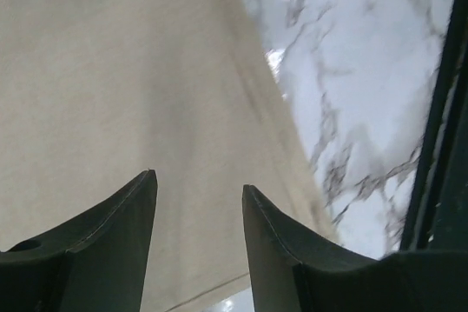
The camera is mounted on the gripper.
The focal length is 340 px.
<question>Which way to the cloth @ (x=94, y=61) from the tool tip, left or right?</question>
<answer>left</answer>
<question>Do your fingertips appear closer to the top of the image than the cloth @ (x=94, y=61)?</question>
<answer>no</answer>
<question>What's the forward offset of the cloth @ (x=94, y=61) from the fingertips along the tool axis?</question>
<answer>98 mm</answer>
